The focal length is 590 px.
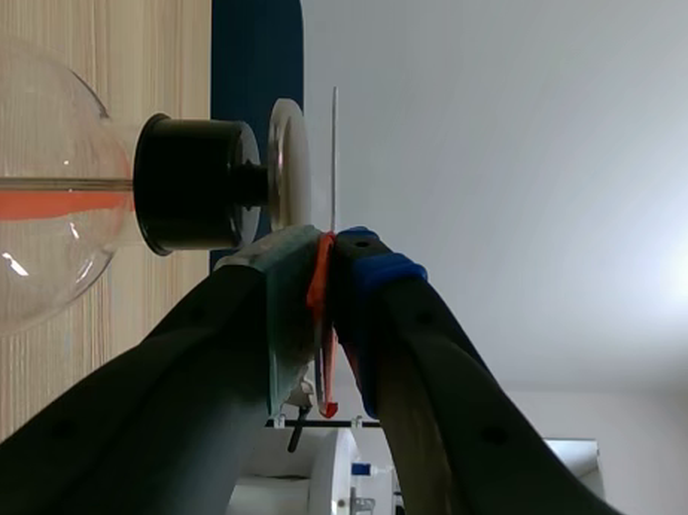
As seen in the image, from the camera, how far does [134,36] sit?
0.395 meters

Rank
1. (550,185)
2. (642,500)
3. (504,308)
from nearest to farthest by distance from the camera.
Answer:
(550,185)
(504,308)
(642,500)

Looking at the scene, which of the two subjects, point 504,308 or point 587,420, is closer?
point 504,308

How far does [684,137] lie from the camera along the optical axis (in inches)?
49.10

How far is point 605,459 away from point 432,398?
2752 mm

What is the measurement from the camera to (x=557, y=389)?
253.3 centimetres

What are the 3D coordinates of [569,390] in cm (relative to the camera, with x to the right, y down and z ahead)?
(100.2, 59.2, 254.2)

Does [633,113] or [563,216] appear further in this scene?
[563,216]

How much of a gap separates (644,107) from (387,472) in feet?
6.073

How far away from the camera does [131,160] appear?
0.150 metres

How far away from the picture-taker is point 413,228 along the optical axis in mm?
1605

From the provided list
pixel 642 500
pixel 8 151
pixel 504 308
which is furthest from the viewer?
pixel 642 500

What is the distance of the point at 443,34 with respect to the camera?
1.095 m

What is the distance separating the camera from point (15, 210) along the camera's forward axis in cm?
14.8

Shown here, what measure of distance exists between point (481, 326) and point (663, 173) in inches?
35.42

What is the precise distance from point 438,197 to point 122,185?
1.376 meters

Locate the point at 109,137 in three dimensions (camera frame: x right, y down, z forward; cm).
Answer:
(-6.0, -3.1, 15.3)

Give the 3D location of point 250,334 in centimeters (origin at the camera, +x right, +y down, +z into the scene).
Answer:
(-1.5, 1.2, 9.7)

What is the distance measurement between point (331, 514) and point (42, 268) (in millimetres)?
2198

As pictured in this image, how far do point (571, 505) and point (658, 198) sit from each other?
5.194ft

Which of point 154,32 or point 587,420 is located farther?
point 587,420

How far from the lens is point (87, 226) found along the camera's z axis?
15.6 cm

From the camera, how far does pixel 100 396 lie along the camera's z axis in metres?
0.072
